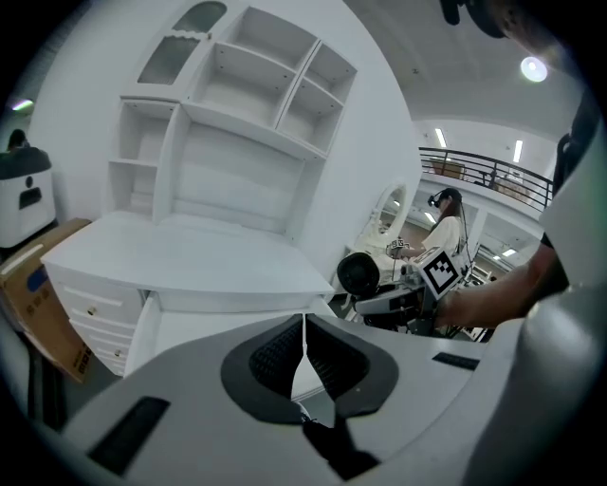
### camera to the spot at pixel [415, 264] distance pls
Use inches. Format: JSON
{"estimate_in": 8.5}

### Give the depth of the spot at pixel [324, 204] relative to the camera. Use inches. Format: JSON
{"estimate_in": 42.2}

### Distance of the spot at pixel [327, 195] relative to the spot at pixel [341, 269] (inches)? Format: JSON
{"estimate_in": 35.9}

